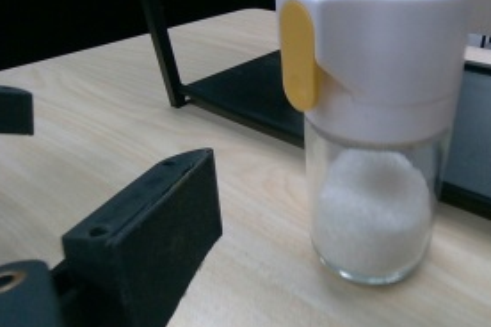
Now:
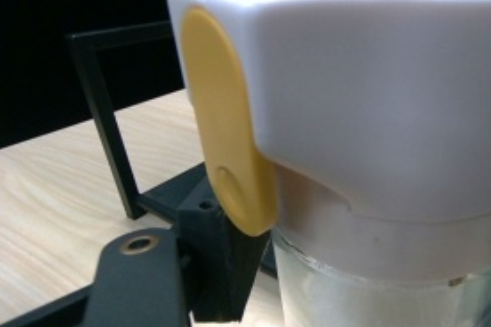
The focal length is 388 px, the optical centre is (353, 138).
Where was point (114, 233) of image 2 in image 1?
[161, 116]
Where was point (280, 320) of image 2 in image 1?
[308, 174]
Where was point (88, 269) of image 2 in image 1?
[142, 138]
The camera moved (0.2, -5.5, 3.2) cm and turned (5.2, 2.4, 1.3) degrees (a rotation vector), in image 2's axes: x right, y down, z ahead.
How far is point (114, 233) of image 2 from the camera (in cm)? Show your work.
In image 1: (161, 116)
Lens distortion: small
Without the rotation = (161, 116) rotated by (-5.2, -2.4, -1.3) degrees = (140, 156)
Shift in y = 156 - 233 = -77 px
Pixels from centre = 156 - 138 = 18 px
Depth = (focal length * move down - pixels from centre * move ahead) / shift = (388 * (-5.5) - 18 * 3.2) / (-77) = (-2134 - 57.6) / (-77) = -2191.6 / (-77) = 28.5 cm
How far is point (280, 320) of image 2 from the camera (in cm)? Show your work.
In image 1: (308, 174)
Lens distortion: small
Without the rotation = (308, 174) rotated by (-5.2, -2.4, -1.3) degrees = (292, 211)
Shift in y = 211 - 320 = -109 px
Pixels from centre = 211 - 138 = 73 px
Depth = (focal length * move down - pixels from centre * move ahead) / shift = (388 * (-5.5) - 73 * 3.2) / (-109) = (-2134 - 233.6) / (-109) = -2367.6 / (-109) = 21.7 cm
